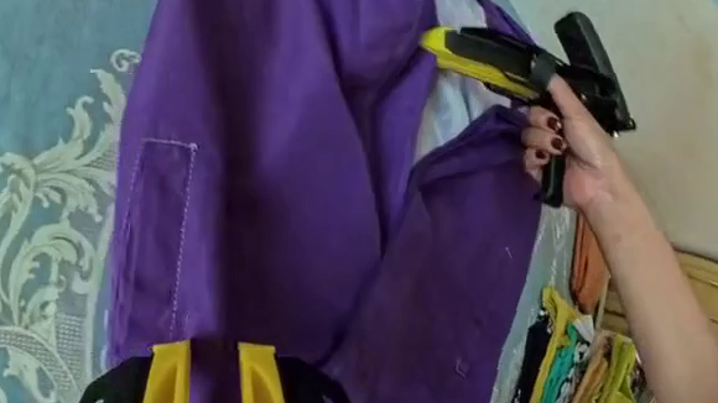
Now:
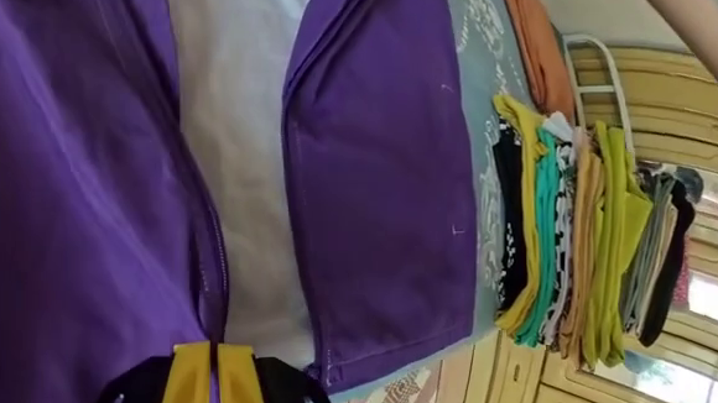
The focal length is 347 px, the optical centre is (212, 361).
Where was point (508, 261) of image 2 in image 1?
out of view
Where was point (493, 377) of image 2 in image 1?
out of view
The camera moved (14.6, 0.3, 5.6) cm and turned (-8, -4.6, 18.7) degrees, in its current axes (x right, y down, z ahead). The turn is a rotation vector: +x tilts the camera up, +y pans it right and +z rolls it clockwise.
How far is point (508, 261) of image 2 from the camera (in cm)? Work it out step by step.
In image 1: out of view, so can't triangulate
Estimated depth ≈ 43.0 cm
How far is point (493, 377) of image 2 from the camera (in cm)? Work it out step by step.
In image 1: out of view, so can't triangulate
Estimated depth ≈ 147.3 cm
